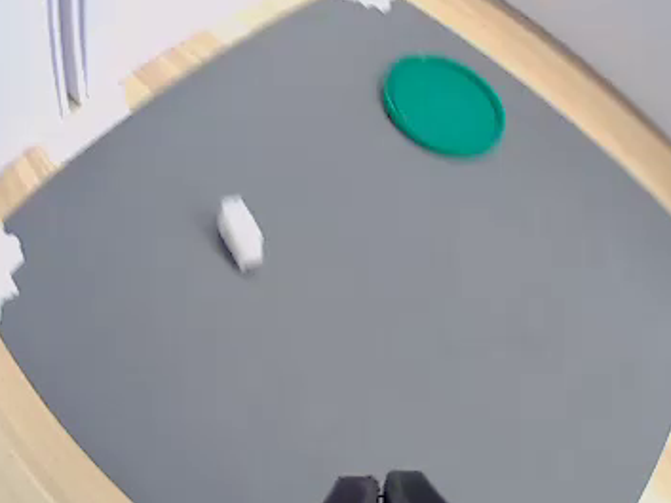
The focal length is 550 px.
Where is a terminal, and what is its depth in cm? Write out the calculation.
Position in the image: (240, 234)
Edges: (222, 200), (259, 266)
Apparent size = √((259 - 222)² + (266 - 200)²) = 76 px
Real size ≈ 3.6 cm
Distance = focal length · real size / apparent size = 550 · 3.6 / 76 = 26.1 cm
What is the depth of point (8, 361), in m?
0.182
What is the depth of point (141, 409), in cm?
20.0
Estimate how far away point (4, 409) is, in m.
0.165
